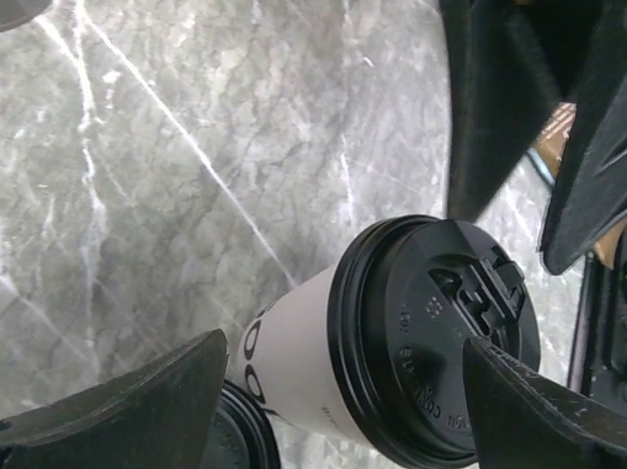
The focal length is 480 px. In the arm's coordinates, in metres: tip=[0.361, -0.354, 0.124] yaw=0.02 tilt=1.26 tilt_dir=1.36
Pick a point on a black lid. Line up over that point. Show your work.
Black lid: at (428, 284)
Going straight down, the gripper lands at: (337, 347)
Gap right in the picture ≈ 0.026 m
Gap up in the picture ≈ 0.022 m
Picture right, in the arm's axes = (cos(yaw), sin(yaw)) = (cos(0.02), sin(0.02)) = (1.000, 0.020)
Picture up, in the arm's axes = (-sin(yaw), cos(yaw)) = (-0.020, 1.000)
Move = gap right × picture right + gap up × picture up = 0.026 × (1.000, 0.020) + 0.022 × (-0.020, 1.000) = (0.026, 0.023) m
Target = tip + move = (0.361, -0.354) + (0.026, 0.023) = (0.387, -0.331) m
Length of the move = √(0.026² + 0.023²) = 0.035 m
Already lined up (within 0.02 m)? 0.035 ≥ 0.02, so no
